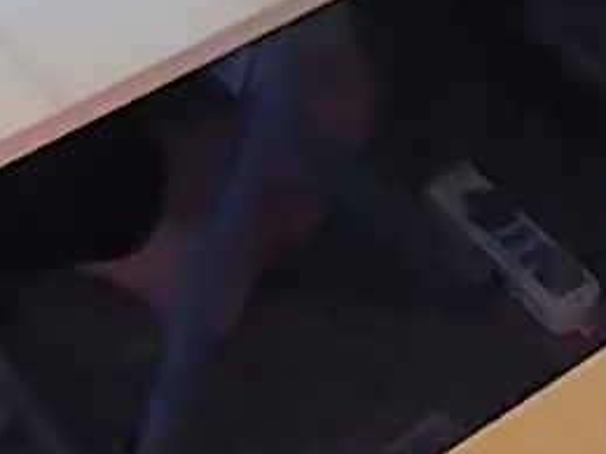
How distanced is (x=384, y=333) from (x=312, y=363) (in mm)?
74

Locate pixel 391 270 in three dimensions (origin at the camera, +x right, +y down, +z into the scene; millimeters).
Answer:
(83, 40, 1265)

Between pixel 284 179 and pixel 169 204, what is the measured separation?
0.562 ft

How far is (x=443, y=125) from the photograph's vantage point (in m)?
1.237

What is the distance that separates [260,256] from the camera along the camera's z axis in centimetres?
116.8

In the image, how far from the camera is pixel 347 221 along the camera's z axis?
1236 millimetres

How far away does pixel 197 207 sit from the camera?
1.037 meters

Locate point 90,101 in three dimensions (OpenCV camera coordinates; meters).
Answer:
(-0.085, -0.051, 0.559)

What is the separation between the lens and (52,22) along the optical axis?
1.967 ft

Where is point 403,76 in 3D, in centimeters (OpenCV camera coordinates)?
(8.9, -13.4, 120.2)

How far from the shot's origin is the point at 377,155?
4.023 ft

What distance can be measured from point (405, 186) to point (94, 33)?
692mm

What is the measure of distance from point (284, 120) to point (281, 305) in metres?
0.180

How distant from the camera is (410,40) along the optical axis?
1.187 metres

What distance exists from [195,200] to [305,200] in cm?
18.6

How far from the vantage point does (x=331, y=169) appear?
1.211 meters

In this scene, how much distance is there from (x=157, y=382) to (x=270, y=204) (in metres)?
0.179

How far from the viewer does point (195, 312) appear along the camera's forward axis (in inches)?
44.15
